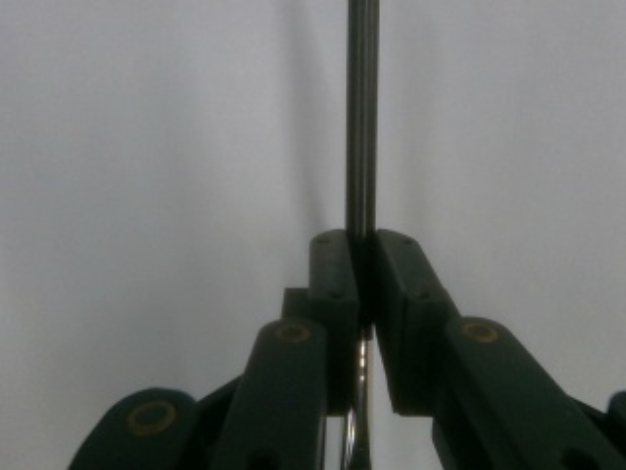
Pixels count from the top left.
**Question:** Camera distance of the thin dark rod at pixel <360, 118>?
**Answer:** ~3.6 in

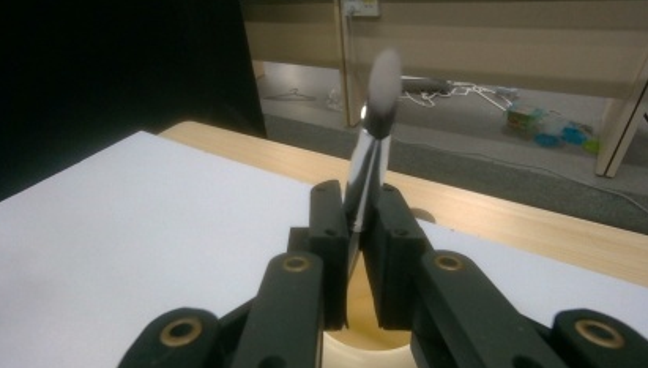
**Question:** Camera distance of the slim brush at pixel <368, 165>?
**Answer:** ~3.2 in

